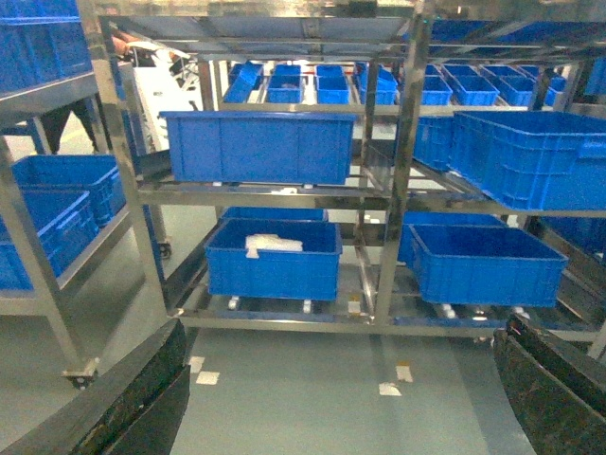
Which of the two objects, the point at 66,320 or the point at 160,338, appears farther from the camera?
the point at 66,320

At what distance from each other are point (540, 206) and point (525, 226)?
1026 millimetres

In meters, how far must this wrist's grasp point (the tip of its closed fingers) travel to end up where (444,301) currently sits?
1.216

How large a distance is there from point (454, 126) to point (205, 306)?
3.265ft

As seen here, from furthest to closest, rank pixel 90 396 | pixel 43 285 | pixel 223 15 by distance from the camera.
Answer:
pixel 43 285 → pixel 223 15 → pixel 90 396

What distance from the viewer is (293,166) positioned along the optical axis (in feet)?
3.152

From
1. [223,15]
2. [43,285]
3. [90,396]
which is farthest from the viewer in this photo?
[43,285]

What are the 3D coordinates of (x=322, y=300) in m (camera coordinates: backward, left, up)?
(-1.227, -0.037, -0.202)

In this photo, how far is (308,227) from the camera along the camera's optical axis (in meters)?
1.427

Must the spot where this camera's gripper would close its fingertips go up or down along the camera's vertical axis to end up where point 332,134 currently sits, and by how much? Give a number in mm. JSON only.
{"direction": "up", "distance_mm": 273}

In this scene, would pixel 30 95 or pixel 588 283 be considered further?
pixel 588 283

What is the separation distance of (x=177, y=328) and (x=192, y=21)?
0.895m

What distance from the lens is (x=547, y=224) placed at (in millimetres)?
1624

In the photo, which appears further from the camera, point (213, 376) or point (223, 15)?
point (213, 376)

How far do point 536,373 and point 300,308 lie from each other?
123.3 centimetres

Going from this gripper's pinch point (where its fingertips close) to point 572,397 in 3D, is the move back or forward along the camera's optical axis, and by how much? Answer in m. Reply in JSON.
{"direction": "back", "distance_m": 0.025}

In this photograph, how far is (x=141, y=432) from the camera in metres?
0.078

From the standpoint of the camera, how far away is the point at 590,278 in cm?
134.2

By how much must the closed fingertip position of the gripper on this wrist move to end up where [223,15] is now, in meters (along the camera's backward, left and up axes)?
(-0.663, 0.183, 0.468)

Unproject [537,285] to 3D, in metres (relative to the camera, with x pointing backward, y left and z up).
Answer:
(-1.188, -0.708, -0.153)

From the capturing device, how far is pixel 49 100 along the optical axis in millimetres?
1003

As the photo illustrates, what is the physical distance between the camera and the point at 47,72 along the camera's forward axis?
107.6 centimetres

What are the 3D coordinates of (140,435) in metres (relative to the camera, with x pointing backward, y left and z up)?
(-0.078, 0.035, -0.041)

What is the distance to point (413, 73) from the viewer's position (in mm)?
789

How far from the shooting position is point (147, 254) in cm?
103.2

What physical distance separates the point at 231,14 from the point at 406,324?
91.9cm

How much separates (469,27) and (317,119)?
1.245 feet
